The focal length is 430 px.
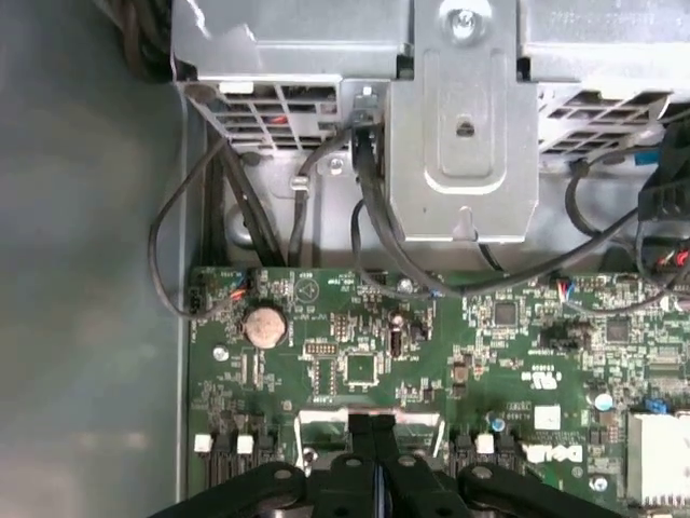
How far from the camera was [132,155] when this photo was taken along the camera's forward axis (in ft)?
0.539

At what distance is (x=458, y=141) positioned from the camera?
139mm

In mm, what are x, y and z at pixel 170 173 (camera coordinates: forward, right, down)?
(199, -80, -42)

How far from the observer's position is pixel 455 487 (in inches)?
4.12

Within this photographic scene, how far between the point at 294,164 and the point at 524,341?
15.4 centimetres

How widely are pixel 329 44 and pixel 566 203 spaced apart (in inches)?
5.57

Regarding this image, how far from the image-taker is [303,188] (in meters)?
0.231

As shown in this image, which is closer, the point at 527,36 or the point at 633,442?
the point at 527,36

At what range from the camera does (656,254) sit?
219 mm

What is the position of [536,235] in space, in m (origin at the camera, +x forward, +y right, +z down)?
(0.233, 0.106, -0.015)

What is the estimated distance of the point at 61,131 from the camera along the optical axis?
0.121 m

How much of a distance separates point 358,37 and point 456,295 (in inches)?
4.63

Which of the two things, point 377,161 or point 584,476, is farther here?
point 584,476

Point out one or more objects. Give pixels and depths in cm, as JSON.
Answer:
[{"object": "metal drive cage", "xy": [464, 141], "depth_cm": 13.9}, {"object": "green motherboard", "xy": [431, 345], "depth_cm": 21.9}, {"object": "round battery", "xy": [264, 325], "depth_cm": 21.4}]

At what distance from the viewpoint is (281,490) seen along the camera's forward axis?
99 millimetres

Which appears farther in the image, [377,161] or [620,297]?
[620,297]

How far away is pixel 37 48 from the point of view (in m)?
0.111

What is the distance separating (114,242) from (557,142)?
19.9 cm
